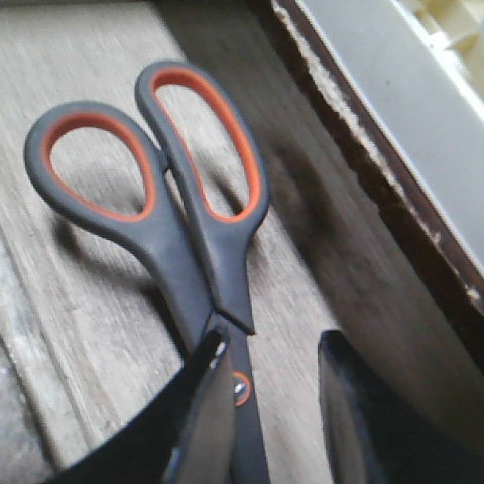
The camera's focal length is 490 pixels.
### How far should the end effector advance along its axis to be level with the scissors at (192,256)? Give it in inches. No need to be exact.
About 2 inches, forward only.

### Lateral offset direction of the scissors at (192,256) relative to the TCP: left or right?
For the scissors at (192,256), it's left.

